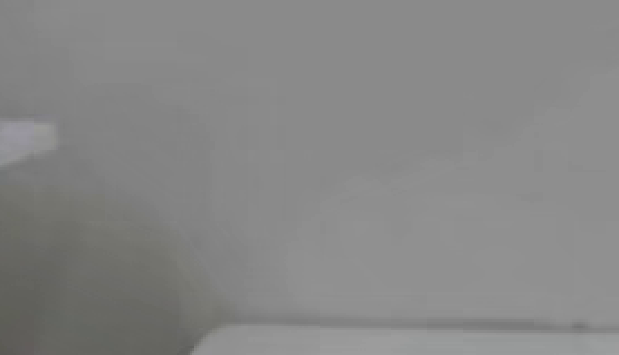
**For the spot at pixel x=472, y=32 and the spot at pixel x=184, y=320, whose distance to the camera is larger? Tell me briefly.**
Farther: the spot at pixel x=184, y=320

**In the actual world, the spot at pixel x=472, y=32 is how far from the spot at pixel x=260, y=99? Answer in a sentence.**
I get 7.9 in.

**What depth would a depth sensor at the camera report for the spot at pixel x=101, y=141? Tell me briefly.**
29.2 in.

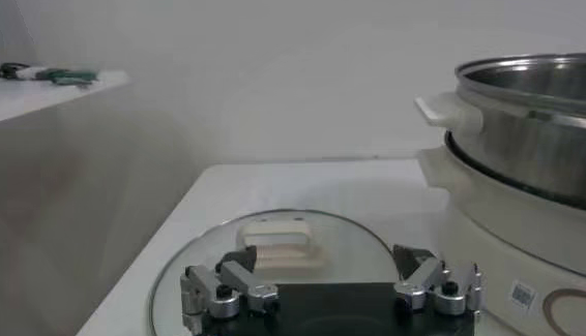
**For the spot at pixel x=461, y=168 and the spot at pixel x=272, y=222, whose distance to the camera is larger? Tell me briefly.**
Farther: the spot at pixel x=272, y=222

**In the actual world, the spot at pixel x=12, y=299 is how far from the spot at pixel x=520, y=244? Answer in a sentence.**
I get 48.7 in.

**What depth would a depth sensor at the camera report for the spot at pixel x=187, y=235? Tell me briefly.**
19.6 in.

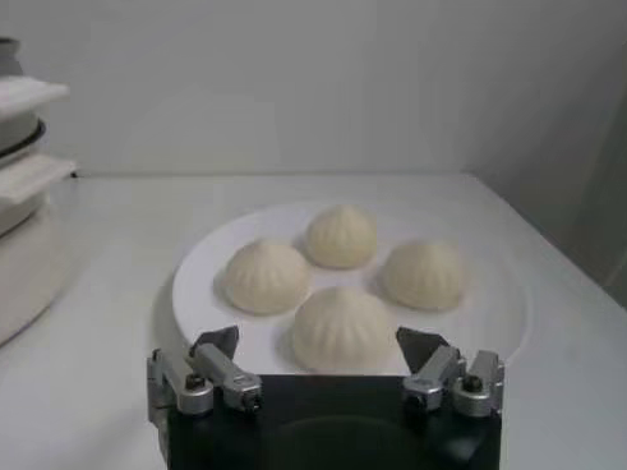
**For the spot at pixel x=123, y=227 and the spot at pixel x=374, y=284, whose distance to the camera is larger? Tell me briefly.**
Farther: the spot at pixel x=123, y=227

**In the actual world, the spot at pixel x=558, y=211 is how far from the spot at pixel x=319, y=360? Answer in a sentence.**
I get 25.4 in.

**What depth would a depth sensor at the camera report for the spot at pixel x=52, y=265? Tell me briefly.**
15.4 in.

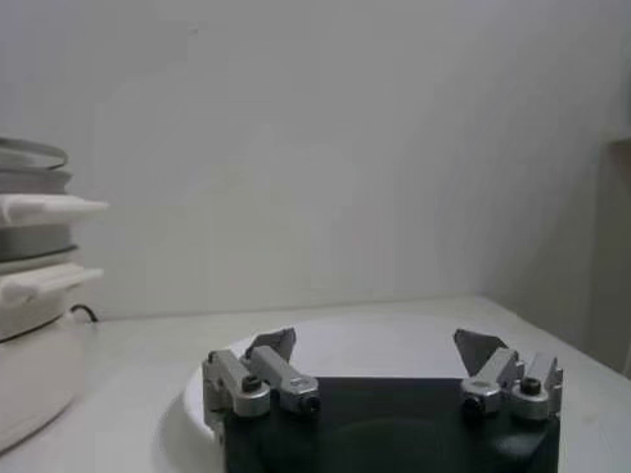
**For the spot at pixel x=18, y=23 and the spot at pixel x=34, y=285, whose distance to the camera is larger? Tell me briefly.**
Farther: the spot at pixel x=18, y=23

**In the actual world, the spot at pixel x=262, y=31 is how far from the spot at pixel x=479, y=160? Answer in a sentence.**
I get 17.0 in.

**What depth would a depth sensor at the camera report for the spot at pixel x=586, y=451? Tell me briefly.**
11.0 in.

